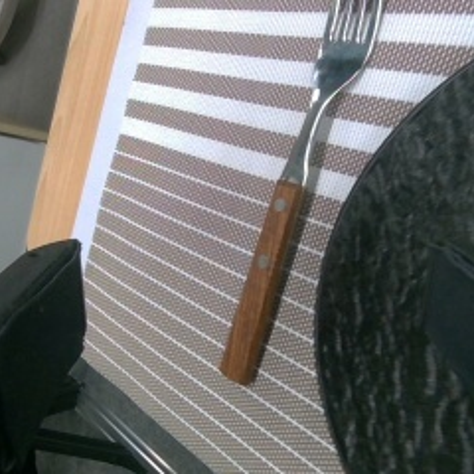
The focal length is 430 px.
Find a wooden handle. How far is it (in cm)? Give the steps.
Position in the image: (257, 303)
Opposite edges: (235, 379), (295, 183)
Size in pixels = sqrt((295 - 235)^2 + (379 - 183)^2) = 205 px
True size: about 9.6 cm
Depth = focal length * true size / size in pixels = 430 * 9.6 / 205 = 20.1 cm
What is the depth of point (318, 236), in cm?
19.1
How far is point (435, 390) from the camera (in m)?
0.143
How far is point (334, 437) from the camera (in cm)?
15.7
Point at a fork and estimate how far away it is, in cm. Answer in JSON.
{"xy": [352, 22], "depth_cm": 18.4}
